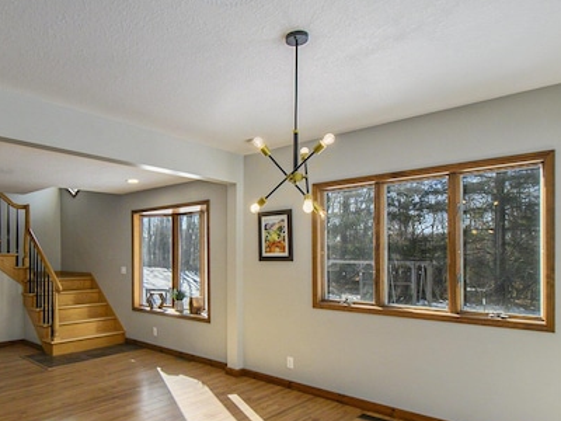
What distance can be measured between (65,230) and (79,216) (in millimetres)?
620

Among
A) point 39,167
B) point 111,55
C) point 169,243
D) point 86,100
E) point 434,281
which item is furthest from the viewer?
point 169,243

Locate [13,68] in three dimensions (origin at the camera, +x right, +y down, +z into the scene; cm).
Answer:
(-171, -91, 251)

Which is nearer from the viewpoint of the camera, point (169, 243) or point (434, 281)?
point (434, 281)

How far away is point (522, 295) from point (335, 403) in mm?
1905

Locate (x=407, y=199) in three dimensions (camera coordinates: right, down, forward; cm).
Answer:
(113, -8, 401)

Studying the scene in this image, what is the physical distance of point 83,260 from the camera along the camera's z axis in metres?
7.27

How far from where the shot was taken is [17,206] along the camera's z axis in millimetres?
6910

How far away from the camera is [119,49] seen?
238 centimetres

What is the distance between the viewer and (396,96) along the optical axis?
11.1 feet

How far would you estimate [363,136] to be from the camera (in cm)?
421

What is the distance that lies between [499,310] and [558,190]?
0.99 metres

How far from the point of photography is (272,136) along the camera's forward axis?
14.2 ft

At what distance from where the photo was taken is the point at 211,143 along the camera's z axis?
4469 mm

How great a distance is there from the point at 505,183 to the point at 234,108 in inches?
87.6

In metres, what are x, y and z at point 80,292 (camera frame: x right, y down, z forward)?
(-3.38, 1.38, 6.49)

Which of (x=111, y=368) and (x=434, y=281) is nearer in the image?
(x=434, y=281)

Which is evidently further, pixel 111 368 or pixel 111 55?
pixel 111 368

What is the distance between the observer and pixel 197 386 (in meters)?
4.40

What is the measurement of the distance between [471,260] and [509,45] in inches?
66.7

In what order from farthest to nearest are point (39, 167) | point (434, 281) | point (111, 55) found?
1. point (39, 167)
2. point (434, 281)
3. point (111, 55)

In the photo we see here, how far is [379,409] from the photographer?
12.7 feet

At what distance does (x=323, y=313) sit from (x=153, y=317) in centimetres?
299
